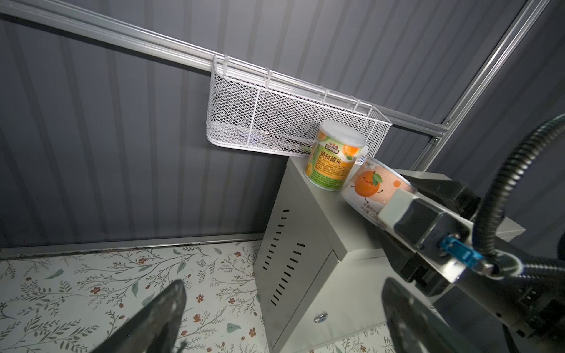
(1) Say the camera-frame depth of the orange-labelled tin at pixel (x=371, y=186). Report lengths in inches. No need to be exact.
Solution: Roughly 10 inches from the viewpoint.
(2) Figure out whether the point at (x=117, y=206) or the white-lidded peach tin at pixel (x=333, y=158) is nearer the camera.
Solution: That's the white-lidded peach tin at pixel (x=333, y=158).
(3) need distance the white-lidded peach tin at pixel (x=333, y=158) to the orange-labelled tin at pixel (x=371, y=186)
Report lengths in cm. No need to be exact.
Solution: 7 centimetres or so.
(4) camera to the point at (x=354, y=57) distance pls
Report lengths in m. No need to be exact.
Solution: Approximately 0.46 metres.
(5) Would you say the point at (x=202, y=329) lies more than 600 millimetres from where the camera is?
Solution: nope
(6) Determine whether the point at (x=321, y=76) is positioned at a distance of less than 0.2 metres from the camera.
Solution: nope
